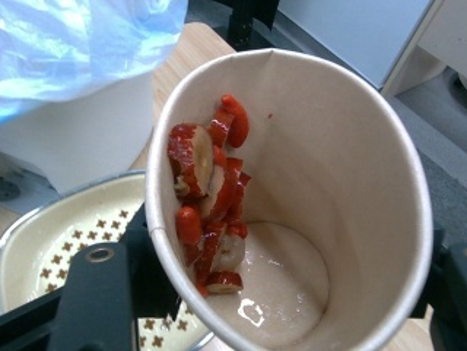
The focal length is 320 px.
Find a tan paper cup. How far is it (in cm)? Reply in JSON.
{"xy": [334, 266], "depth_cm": 13.6}
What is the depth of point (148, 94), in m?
0.385
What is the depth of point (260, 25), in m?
1.747
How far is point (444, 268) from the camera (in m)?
0.069
